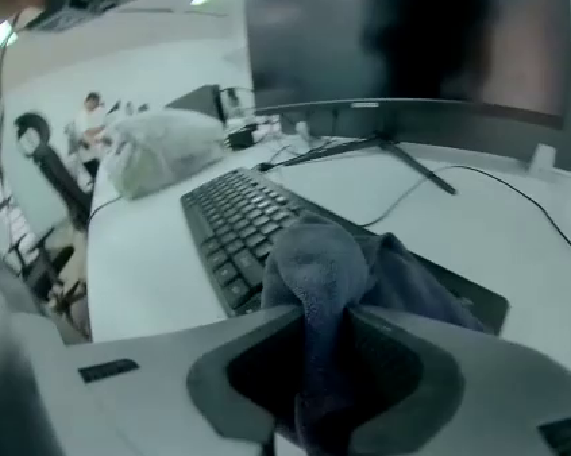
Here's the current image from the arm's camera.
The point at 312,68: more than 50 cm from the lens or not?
No.
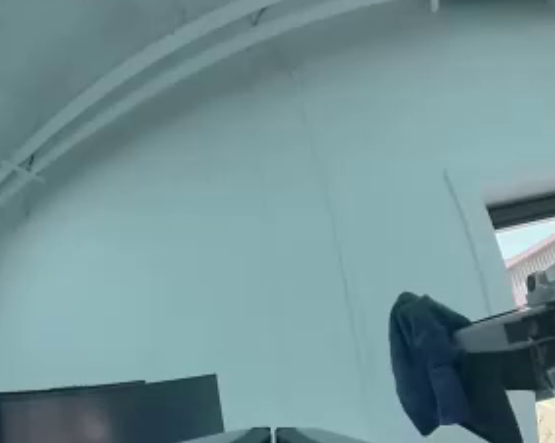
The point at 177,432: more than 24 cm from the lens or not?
Yes.
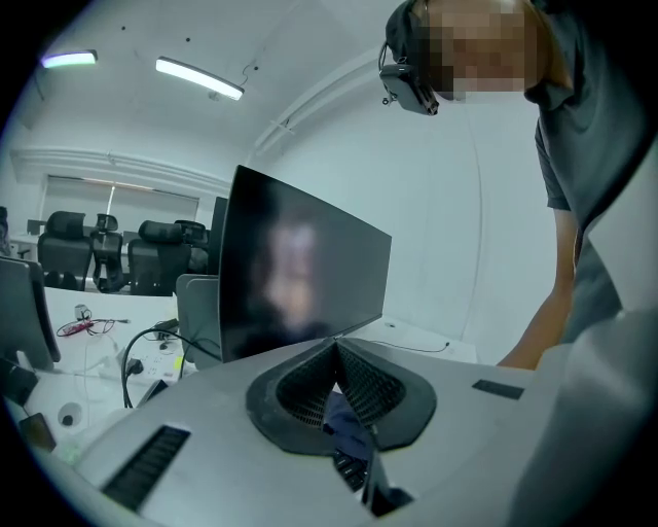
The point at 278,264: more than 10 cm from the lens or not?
Yes.
